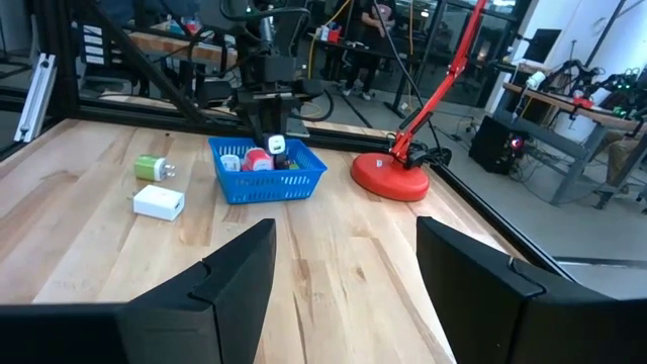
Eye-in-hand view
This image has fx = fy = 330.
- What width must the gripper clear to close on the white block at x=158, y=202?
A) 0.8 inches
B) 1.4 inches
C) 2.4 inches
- B
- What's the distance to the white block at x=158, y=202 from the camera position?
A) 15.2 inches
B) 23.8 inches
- A
